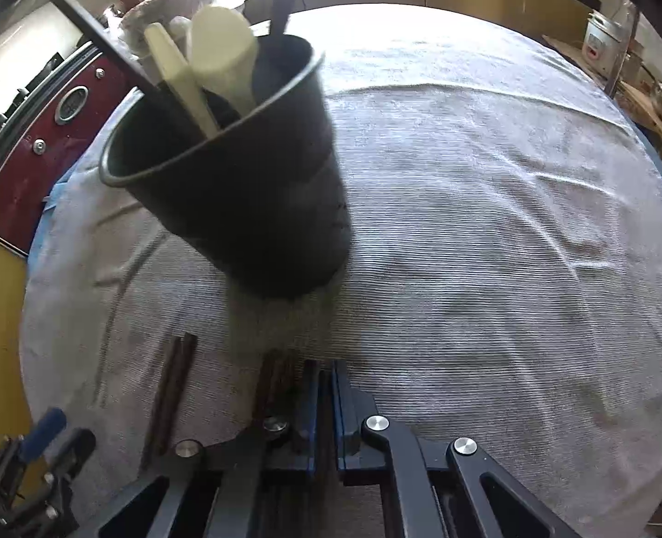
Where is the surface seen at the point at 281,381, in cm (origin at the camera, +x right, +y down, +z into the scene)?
(-2.4, 5.4, 12.7)

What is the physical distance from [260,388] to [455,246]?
4.92 inches

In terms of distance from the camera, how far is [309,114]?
0.069 m

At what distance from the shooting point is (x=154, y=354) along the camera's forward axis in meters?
0.144

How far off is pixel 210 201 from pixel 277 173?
2.0cm

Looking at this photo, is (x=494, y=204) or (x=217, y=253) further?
(x=494, y=204)

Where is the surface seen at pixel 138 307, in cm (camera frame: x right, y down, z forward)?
(-13.1, 2.4, 16.0)

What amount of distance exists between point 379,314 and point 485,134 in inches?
6.36

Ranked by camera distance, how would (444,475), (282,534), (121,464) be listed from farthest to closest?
(121,464), (282,534), (444,475)

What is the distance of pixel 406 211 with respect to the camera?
6.12 inches

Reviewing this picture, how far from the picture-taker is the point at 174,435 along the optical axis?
122 millimetres

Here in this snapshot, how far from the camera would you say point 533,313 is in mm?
120

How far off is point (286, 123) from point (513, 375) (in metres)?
0.141

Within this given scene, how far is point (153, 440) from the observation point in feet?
0.398

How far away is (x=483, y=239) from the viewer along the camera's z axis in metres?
0.141

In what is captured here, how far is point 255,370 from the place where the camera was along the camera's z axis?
13.2 centimetres

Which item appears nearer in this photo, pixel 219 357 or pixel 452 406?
pixel 452 406

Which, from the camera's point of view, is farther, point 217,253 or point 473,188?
point 473,188

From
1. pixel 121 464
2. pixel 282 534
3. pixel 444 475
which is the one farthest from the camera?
pixel 121 464

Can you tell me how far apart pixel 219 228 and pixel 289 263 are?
1.48 inches

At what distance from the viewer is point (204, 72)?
0.086m

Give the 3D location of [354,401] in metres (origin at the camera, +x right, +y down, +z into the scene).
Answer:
(0.008, 0.045, 0.090)

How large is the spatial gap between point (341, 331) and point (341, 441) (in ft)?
0.217
